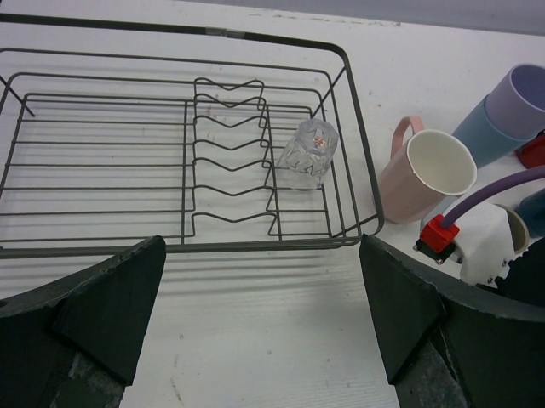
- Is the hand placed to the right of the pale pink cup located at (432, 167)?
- no
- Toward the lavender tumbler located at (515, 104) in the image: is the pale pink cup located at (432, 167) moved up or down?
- up
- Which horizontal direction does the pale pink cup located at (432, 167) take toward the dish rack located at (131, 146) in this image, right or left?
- left
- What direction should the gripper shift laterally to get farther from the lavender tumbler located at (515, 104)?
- left
